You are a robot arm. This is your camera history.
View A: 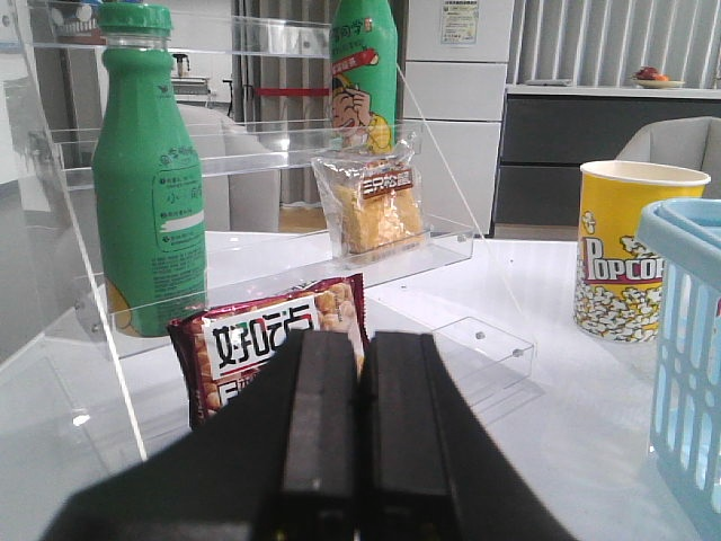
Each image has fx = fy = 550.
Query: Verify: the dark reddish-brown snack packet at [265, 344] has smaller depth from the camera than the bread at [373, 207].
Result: yes
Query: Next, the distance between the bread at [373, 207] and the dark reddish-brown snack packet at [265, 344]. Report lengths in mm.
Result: 180
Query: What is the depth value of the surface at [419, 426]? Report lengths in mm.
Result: 82
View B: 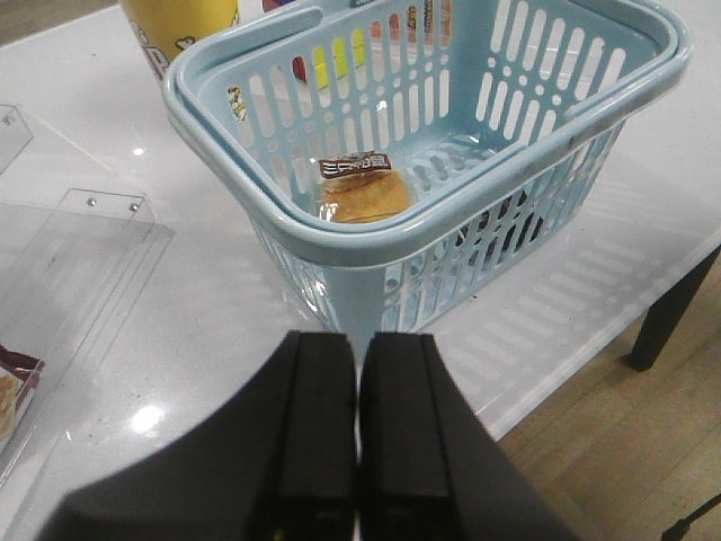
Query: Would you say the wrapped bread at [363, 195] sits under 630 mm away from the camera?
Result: yes
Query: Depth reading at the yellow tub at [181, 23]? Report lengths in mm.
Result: 507
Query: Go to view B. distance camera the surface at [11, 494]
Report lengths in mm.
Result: 382
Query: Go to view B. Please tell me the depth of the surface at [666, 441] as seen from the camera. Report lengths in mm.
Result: 1211
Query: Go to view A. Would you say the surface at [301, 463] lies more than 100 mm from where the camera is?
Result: no
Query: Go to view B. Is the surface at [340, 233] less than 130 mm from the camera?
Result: no
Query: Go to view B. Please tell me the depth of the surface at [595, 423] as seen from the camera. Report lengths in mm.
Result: 1242
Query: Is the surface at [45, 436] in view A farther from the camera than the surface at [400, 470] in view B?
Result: yes
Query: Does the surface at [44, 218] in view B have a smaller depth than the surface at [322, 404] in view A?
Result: no
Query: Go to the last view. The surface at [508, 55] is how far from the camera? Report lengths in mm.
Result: 498
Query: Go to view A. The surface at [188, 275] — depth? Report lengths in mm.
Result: 367
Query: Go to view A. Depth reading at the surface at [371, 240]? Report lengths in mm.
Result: 487
